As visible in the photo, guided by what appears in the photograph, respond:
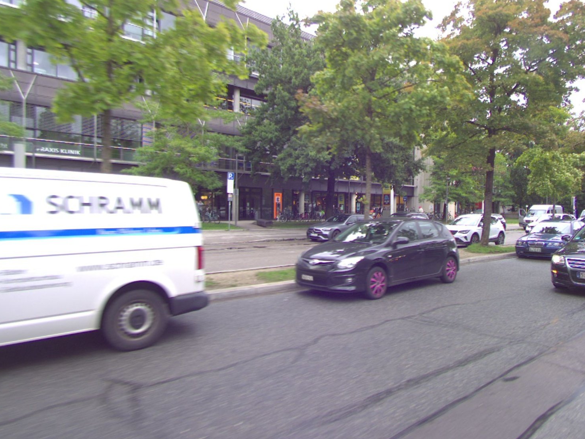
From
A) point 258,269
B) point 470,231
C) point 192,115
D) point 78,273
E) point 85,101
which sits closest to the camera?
point 78,273

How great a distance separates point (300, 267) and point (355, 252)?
118cm

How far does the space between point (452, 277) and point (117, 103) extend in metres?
7.50

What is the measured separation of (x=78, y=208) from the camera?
4284 millimetres

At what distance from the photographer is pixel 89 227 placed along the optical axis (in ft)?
14.1

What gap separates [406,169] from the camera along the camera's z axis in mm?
28586

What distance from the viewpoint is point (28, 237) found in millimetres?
3964

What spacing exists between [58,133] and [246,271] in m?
27.9

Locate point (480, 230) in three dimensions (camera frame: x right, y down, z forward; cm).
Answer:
(853, 49, 1742)

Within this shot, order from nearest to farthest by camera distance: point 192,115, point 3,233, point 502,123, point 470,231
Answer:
1. point 3,233
2. point 192,115
3. point 502,123
4. point 470,231

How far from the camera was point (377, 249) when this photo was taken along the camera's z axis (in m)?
7.33

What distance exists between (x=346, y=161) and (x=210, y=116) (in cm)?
2168

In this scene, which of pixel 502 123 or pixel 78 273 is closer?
pixel 78 273

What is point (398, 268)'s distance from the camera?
7474 millimetres

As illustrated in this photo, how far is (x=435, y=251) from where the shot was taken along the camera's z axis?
27.3ft

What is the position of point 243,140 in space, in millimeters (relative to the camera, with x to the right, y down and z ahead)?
(-3402, -5345, 28036)

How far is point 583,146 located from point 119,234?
27973mm

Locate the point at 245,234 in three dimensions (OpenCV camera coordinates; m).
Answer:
(-2.49, 0.79, 21.24)

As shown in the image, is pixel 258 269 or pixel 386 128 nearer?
pixel 258 269

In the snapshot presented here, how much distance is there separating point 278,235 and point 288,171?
475 centimetres

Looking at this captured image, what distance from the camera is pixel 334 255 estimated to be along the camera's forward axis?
723cm

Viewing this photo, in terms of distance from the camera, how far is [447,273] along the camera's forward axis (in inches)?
342

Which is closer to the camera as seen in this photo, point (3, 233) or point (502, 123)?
point (3, 233)
